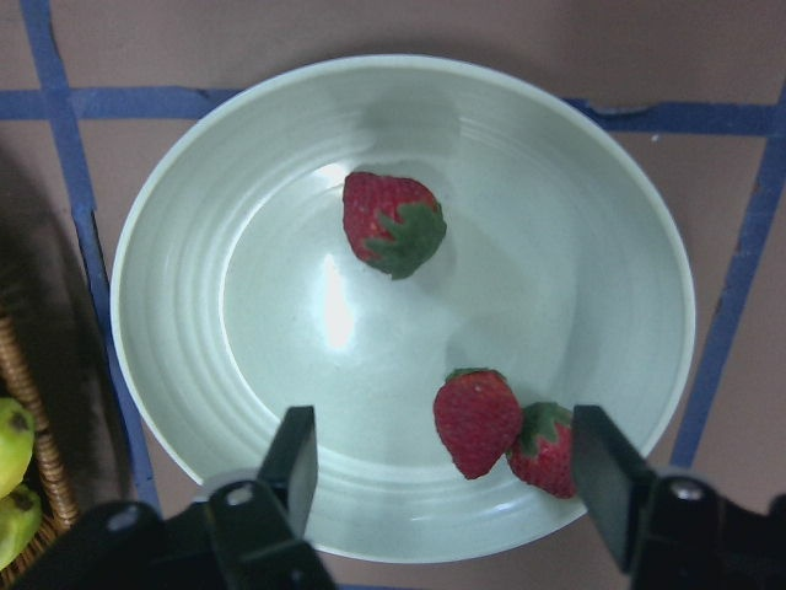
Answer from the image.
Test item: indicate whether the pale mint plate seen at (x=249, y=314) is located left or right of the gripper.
left
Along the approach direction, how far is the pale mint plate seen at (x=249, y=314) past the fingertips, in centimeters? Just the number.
5.8
